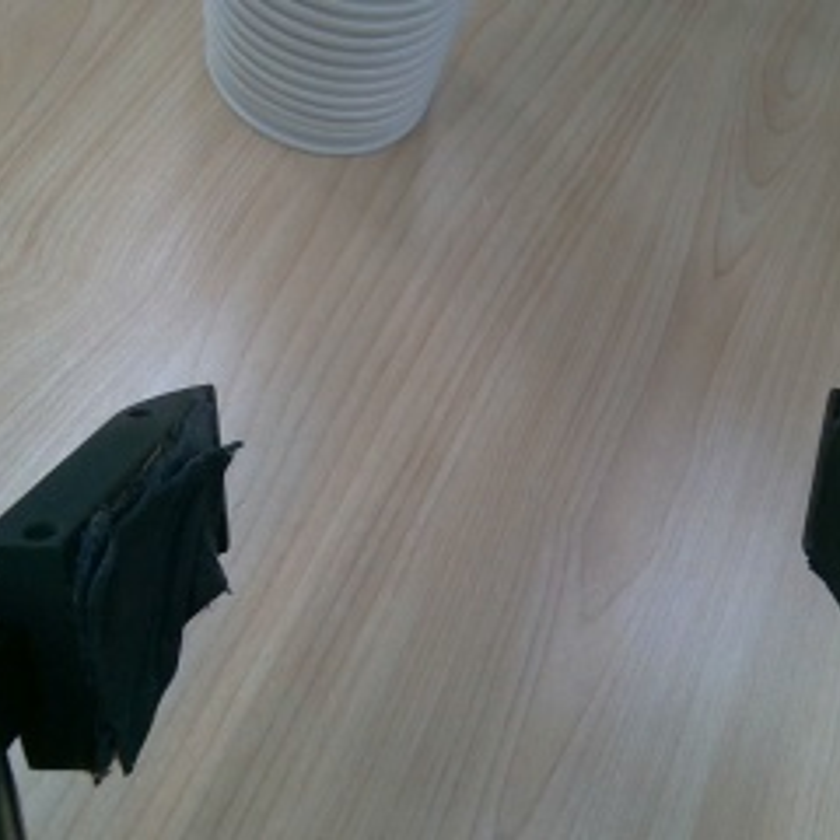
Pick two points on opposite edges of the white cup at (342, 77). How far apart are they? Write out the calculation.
True size ≈ 6.5 cm
Opposite edges: (215, 77), (439, 77)
Size in pixels = 439 - 215 = 224 px
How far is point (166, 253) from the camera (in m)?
0.208
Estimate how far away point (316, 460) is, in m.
0.200
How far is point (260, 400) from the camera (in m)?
0.202
